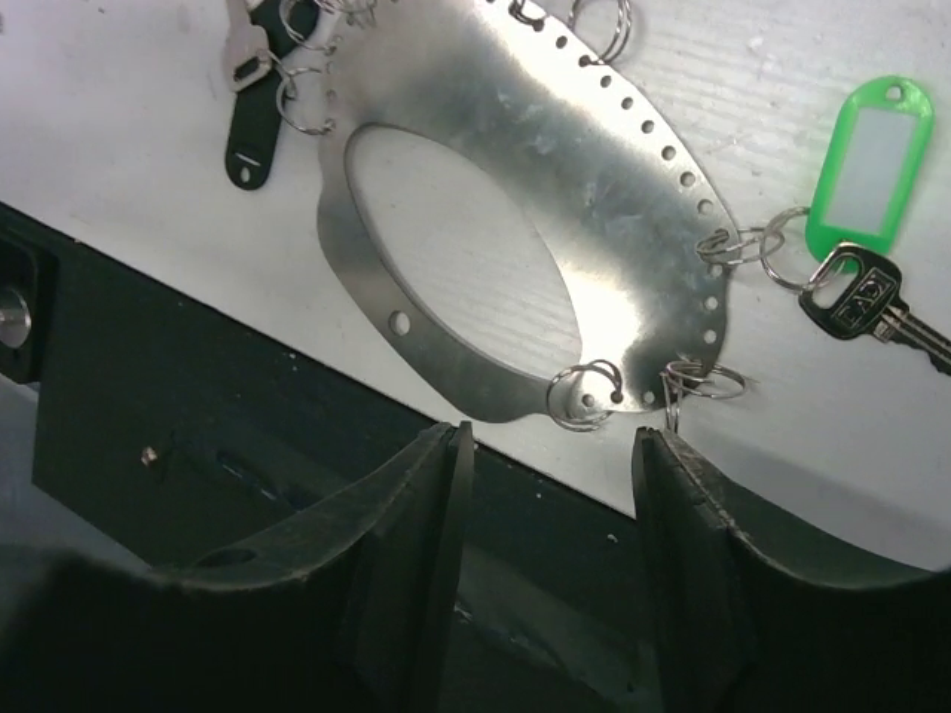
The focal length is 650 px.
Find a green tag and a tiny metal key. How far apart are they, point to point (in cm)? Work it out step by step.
Green tag: pixel (884, 125), depth ≈ 15.7 cm
Tiny metal key: pixel (867, 311), depth ≈ 17.0 cm
Offset across the image ≈ 4.5 cm
Depth offset = 17.0 - 15.7 = 1.3 cm
Straight-line distance = sqrt(offset across the image^2 + depth offset^2) = sqrt(4.5^2 + 1.3^2) = 4.7 cm
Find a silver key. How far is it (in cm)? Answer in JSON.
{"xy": [245, 51], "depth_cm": 24.2}
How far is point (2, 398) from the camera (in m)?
0.339
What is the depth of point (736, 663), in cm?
7.0
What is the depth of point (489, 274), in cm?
21.6
